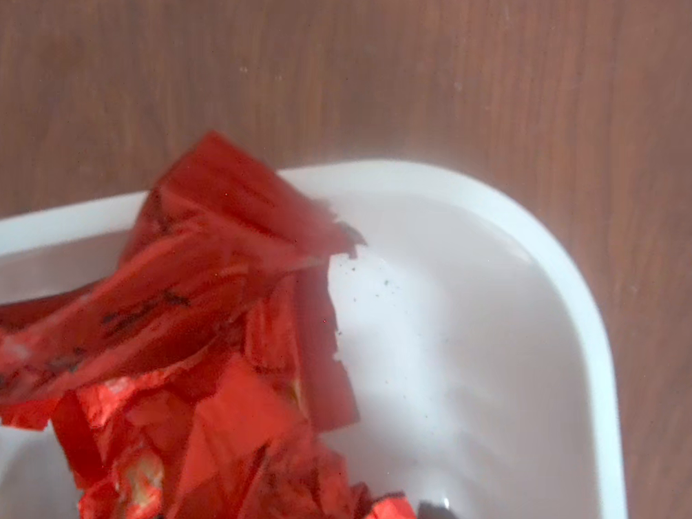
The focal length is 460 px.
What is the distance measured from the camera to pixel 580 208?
16.9cm

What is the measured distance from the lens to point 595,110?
166 millimetres

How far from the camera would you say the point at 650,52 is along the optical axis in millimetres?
168

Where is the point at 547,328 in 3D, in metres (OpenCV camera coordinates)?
(0.046, 0.015, 0.110)

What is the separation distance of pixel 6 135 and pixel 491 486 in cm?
19.1

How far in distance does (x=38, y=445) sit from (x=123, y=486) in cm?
3.8

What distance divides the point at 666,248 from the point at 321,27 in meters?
0.142

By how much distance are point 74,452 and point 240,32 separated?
12.7 centimetres

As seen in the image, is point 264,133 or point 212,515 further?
point 264,133

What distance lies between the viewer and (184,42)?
0.142 meters

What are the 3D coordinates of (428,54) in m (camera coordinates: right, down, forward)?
(0.027, -0.064, 0.155)

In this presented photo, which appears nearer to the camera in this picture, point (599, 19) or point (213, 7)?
point (213, 7)

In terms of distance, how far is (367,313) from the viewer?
15.9 centimetres

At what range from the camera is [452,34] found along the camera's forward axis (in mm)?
156

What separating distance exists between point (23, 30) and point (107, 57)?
0.084 feet

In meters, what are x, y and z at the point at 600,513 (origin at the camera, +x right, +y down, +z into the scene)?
(0.055, 0.052, 0.106)

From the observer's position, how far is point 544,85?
16.2cm

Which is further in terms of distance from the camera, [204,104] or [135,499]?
[204,104]

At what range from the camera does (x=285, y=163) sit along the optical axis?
0.494ft

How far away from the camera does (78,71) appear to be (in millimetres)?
137

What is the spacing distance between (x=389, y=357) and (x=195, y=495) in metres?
0.100

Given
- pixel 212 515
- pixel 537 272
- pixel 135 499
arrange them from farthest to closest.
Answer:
pixel 135 499 → pixel 537 272 → pixel 212 515

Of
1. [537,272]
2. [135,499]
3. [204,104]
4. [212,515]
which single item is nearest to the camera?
[212,515]
